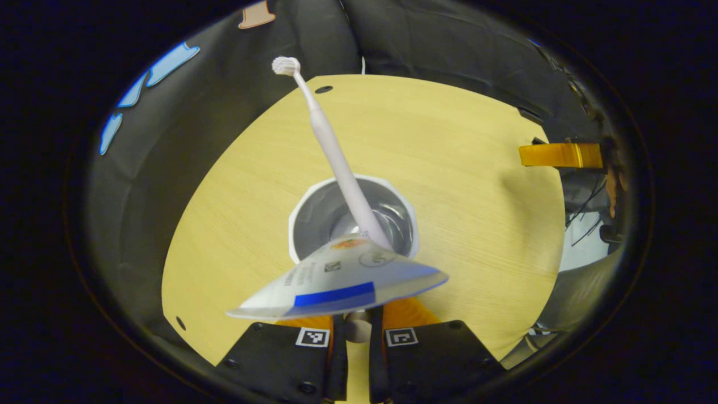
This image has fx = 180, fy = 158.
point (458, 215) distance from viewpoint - 11.5 in
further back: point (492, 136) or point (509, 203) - point (492, 136)
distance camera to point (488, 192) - 11.7 in
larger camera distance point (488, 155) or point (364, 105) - point (364, 105)
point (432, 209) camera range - 12.0 in
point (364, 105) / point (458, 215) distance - 16.5 in
